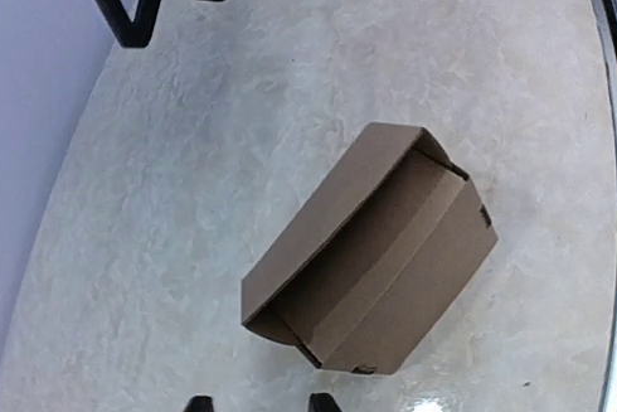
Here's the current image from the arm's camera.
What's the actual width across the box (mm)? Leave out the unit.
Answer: 110
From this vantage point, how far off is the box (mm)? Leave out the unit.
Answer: 192
